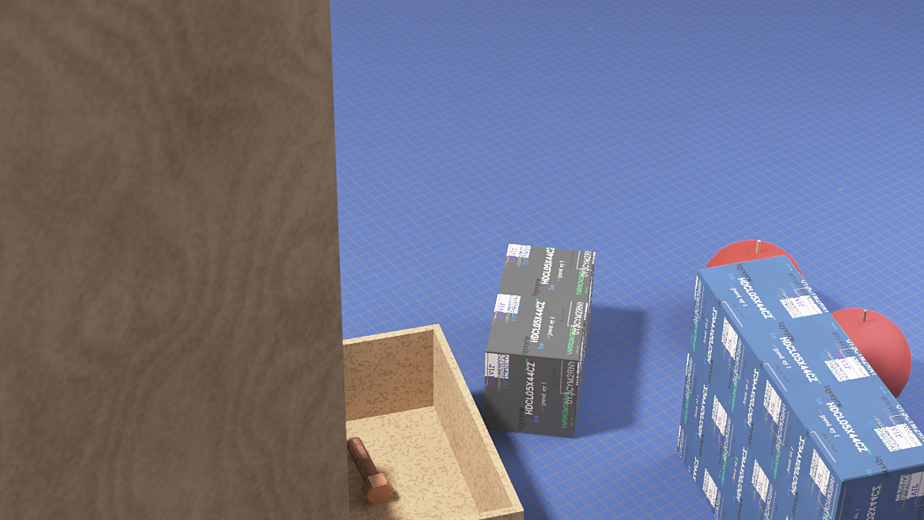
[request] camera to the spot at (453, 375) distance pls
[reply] 1180 millimetres
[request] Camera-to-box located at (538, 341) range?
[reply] 1212 millimetres
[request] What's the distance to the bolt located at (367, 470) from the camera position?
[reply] 1182 millimetres
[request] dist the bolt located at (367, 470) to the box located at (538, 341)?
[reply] 153 millimetres
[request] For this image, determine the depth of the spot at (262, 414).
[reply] 551 millimetres
